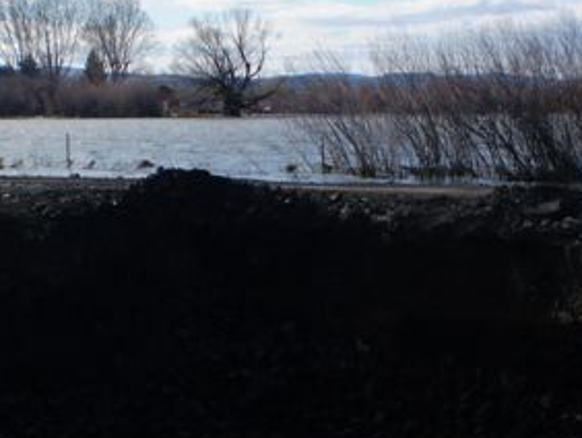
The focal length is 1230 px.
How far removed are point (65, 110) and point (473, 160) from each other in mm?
31671

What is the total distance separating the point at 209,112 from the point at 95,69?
2278 cm

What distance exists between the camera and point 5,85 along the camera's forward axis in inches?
2051

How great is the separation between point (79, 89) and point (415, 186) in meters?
35.2

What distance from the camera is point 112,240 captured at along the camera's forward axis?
375 inches

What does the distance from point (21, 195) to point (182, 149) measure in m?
14.7

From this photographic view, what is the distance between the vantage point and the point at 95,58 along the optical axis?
6943 cm

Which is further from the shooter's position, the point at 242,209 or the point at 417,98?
the point at 417,98

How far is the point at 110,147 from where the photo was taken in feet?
88.2

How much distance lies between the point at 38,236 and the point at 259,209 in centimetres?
182

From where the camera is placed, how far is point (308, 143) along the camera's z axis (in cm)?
2094

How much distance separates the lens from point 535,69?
16378 mm

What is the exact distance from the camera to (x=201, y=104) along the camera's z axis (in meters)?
45.8

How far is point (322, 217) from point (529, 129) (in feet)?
23.2

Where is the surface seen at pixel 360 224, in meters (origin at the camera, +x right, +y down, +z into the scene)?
(0.54, 0.04, 9.66)

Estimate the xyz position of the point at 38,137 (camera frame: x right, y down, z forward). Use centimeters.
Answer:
(-681, -219, 3282)

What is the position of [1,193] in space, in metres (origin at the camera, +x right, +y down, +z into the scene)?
(-2.71, -0.24, 11.39)

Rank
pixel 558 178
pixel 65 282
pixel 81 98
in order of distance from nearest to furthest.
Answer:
pixel 65 282, pixel 558 178, pixel 81 98

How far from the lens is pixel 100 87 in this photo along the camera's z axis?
157 ft

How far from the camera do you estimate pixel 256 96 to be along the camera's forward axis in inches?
1761

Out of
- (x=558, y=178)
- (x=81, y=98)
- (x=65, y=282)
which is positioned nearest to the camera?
(x=65, y=282)

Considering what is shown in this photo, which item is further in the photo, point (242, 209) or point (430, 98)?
point (430, 98)
